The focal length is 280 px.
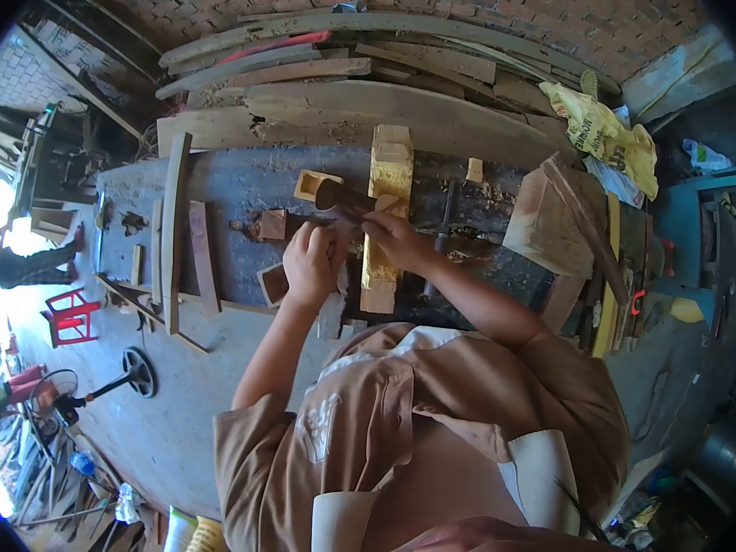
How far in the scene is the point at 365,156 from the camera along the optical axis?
58.7cm

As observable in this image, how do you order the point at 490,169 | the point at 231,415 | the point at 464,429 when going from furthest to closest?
1. the point at 490,169
2. the point at 231,415
3. the point at 464,429

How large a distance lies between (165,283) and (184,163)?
33.1 centimetres

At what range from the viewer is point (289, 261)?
1.121ft

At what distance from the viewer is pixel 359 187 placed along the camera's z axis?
1.933 feet

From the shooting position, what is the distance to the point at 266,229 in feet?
2.068

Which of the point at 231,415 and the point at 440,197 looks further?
the point at 440,197

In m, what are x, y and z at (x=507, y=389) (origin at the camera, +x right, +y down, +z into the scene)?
(0.124, 0.100, 0.214)

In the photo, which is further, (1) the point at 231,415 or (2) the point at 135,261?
(2) the point at 135,261

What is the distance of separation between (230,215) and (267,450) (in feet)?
1.875

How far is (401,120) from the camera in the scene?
0.864m

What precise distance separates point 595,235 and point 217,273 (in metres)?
0.839

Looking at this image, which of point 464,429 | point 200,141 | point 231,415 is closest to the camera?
point 464,429

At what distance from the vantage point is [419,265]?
15.11 inches

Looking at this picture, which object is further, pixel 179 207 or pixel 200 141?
pixel 200 141

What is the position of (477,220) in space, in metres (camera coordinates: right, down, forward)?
(0.244, -0.123, 0.592)

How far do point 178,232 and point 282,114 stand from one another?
0.557m

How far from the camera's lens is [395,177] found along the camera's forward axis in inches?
22.37

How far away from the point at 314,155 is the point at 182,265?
1.470 feet

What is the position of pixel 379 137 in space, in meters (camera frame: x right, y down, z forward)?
(0.024, -0.297, 0.557)

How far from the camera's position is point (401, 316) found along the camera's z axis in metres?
0.617

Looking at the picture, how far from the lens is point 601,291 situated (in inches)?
21.82

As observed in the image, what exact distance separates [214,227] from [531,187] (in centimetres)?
75.1
